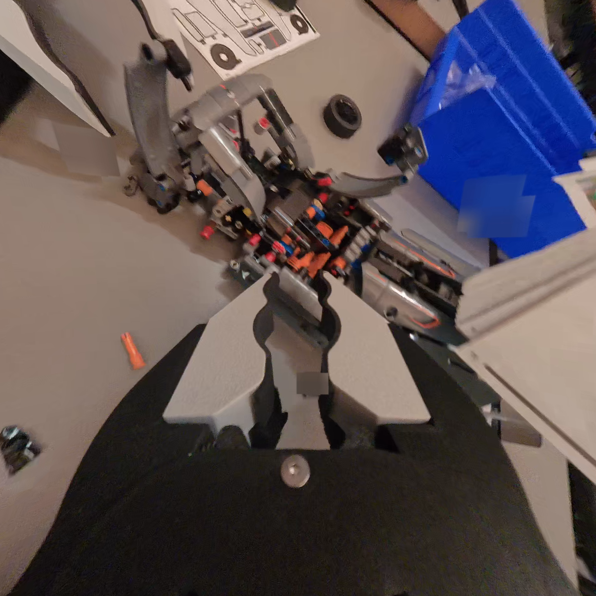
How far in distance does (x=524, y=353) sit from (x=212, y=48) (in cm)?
33.1

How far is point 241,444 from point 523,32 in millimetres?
543

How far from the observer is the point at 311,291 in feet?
0.570

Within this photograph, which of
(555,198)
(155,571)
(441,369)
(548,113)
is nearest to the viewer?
(155,571)

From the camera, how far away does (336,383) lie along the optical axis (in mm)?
72

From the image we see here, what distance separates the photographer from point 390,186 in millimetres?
180

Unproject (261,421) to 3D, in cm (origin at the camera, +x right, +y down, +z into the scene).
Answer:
(-2.8, 9.3, 18.9)

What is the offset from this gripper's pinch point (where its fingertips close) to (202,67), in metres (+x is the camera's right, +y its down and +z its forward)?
(-0.085, -0.189, 0.069)

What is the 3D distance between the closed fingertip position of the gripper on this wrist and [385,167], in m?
0.235

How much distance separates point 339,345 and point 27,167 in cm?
22.0

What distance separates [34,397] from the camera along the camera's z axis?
5.53 inches

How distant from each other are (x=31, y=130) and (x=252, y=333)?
0.209 m

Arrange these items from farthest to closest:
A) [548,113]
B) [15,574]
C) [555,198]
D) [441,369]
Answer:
[548,113], [555,198], [15,574], [441,369]

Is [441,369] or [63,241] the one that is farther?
[63,241]

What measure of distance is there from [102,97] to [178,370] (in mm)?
227

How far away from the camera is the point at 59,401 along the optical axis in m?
0.145

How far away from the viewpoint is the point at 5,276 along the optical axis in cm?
14.4

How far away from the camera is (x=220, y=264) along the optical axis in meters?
0.198

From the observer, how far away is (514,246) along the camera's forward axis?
0.368 m

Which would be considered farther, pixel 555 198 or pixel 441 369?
pixel 555 198

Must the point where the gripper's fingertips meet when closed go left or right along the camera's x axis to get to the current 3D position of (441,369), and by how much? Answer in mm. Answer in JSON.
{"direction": "right", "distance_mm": 43}

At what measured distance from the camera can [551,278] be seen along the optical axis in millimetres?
146

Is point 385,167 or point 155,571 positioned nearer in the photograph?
point 155,571

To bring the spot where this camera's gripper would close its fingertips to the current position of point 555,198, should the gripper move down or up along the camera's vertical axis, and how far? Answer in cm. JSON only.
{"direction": "up", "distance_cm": 9.7}

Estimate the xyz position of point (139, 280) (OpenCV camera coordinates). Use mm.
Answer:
(-109, -12, 173)

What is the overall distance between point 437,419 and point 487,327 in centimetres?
10.0

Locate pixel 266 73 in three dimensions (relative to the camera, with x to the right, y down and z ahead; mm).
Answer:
(-31, -225, 251)
